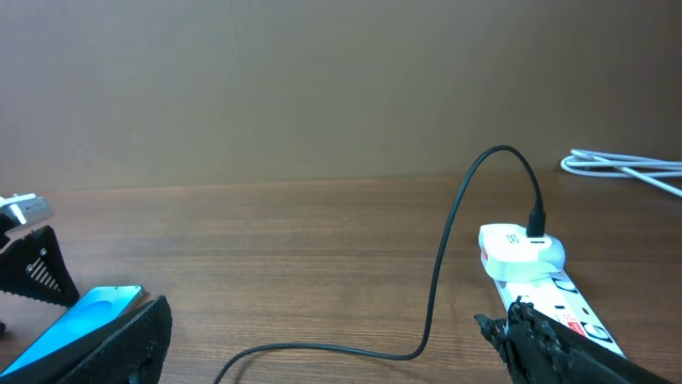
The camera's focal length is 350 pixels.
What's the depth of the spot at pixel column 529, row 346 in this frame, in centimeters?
Roughly 8.3 centimeters.

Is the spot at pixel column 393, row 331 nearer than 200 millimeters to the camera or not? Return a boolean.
False

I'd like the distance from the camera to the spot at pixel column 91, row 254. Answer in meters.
Roughly 0.482 meters.

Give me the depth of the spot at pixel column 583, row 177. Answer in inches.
Roughly 22.7 inches.

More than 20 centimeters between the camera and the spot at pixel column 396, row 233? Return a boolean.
True

